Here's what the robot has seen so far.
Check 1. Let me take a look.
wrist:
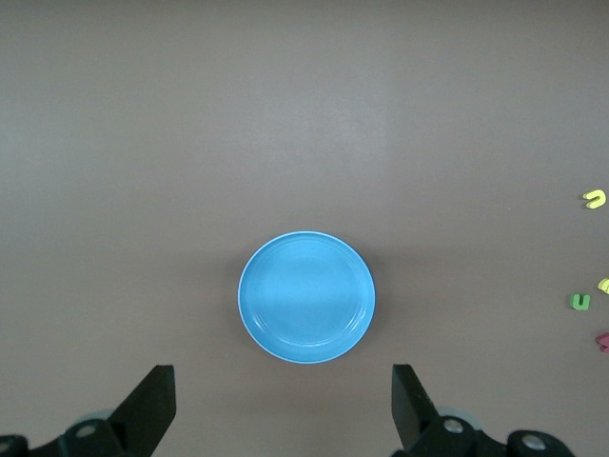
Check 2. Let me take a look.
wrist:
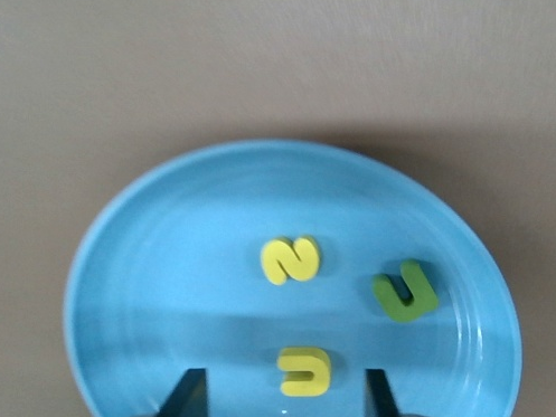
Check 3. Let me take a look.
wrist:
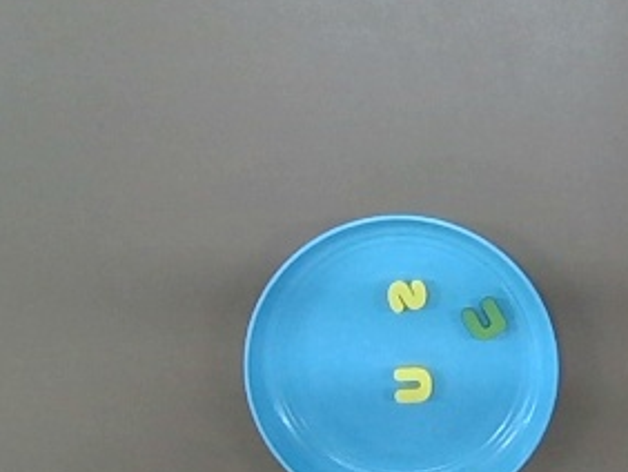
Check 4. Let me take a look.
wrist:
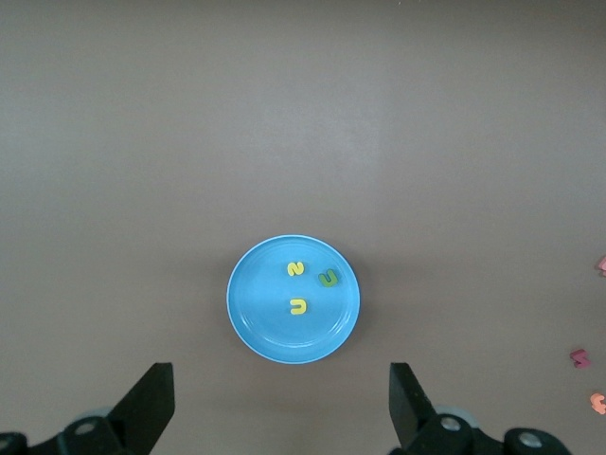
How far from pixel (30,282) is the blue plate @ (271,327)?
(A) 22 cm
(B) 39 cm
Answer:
B
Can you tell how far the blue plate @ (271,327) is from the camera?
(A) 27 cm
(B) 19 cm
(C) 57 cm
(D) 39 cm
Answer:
C
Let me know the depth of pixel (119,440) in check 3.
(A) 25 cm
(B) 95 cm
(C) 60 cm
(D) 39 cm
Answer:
C
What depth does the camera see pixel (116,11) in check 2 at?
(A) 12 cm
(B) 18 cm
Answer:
B
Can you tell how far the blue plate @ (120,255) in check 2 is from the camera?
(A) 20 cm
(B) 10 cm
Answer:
A
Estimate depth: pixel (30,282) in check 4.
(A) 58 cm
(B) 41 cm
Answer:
A
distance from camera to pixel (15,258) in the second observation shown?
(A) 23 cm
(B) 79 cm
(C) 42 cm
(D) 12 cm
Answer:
A
